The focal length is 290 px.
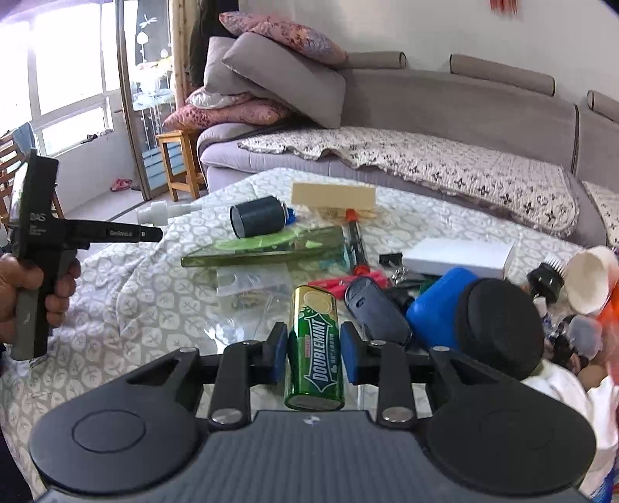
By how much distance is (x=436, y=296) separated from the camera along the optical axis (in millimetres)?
152

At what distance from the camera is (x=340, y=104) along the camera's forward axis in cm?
107.0

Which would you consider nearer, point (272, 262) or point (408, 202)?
point (272, 262)

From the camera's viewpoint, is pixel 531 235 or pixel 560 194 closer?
pixel 531 235

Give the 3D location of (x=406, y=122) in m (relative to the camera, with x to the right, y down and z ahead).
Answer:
(0.378, -0.601, 1.058)

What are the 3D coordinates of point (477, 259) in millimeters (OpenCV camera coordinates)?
(107, -5, 171)

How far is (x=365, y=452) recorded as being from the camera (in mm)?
45

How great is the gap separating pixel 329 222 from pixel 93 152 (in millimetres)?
2216

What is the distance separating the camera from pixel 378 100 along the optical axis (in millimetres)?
1075

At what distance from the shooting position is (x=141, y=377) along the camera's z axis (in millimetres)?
67

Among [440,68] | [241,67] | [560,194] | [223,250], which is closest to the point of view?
[223,250]

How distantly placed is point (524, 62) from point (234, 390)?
4.345 feet

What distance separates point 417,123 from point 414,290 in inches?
43.04

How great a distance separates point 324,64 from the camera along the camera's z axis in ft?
3.195

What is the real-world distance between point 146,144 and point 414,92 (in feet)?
4.491

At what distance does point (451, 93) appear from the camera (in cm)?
89.3

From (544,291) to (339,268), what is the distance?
16.1cm

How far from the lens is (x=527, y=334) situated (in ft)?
0.376

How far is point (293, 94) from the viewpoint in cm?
92.3

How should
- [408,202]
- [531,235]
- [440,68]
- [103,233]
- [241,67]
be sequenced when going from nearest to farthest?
[103,233] < [531,235] < [408,202] < [241,67] < [440,68]

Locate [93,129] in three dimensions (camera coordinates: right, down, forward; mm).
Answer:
(-1671, -1034, 1510)

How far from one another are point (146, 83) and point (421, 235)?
1672mm

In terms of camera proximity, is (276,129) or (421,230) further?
(276,129)
